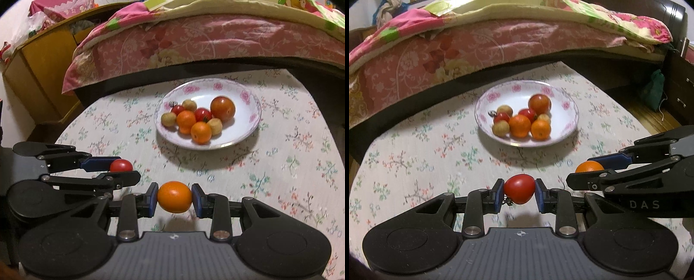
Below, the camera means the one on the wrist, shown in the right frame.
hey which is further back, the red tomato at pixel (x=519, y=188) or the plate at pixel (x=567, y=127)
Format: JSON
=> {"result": "plate"}
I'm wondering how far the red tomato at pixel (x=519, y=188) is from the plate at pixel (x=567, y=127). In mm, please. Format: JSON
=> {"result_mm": 158}
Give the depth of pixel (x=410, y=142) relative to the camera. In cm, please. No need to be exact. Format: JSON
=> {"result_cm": 26}
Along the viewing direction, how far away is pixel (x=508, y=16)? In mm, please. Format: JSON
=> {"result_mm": 286}
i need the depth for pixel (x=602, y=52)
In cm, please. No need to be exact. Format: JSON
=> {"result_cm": 46}
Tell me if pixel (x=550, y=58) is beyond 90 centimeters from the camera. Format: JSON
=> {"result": false}
